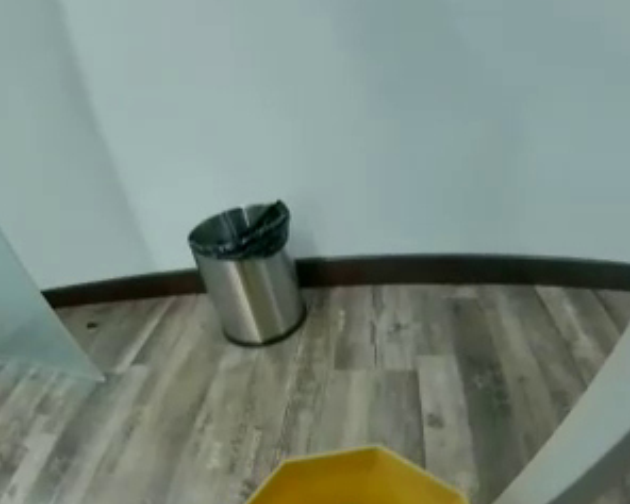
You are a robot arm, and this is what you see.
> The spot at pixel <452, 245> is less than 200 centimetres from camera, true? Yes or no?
Yes
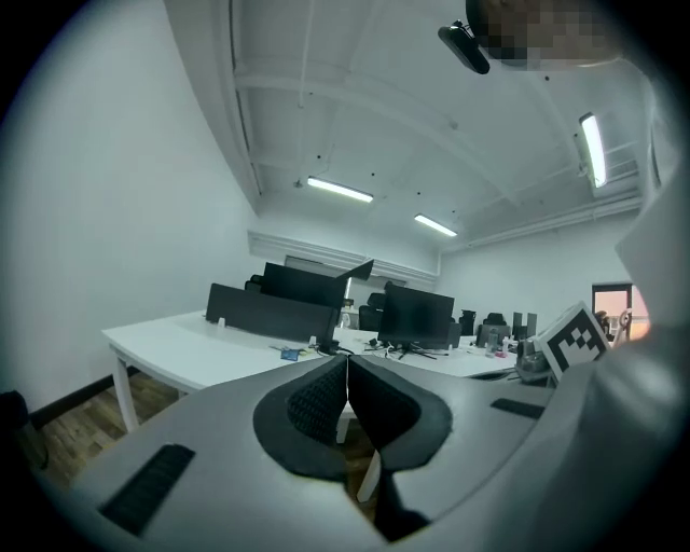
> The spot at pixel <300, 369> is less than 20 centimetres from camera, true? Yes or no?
Yes
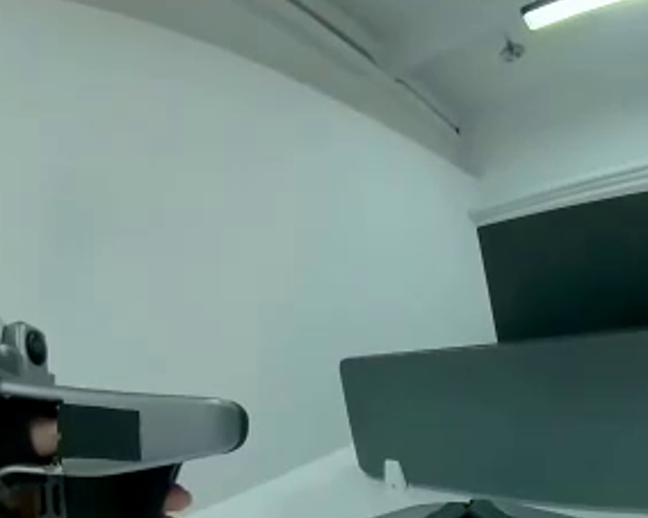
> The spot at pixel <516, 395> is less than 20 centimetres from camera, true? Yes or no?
No
